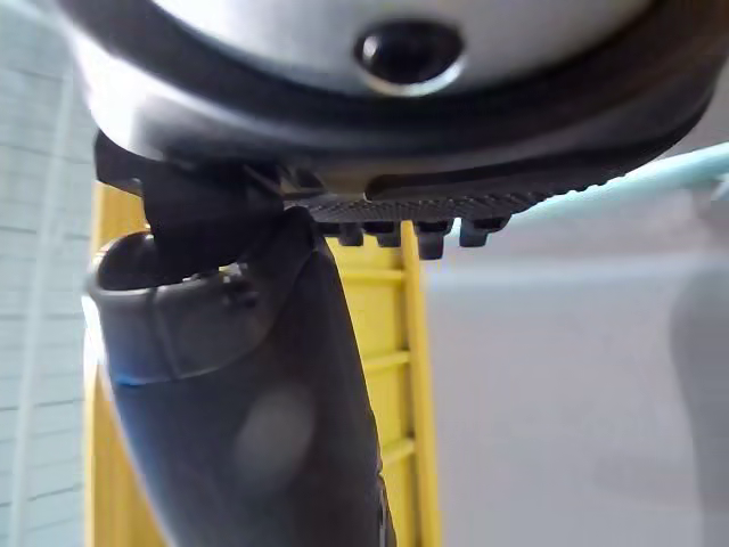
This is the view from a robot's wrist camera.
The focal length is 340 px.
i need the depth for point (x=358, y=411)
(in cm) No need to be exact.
8cm
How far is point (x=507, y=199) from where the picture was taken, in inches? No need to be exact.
3in
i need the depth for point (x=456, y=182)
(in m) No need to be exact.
0.06m
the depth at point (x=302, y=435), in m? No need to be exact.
0.06m
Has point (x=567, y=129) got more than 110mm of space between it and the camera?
no
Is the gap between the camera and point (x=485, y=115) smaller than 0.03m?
no
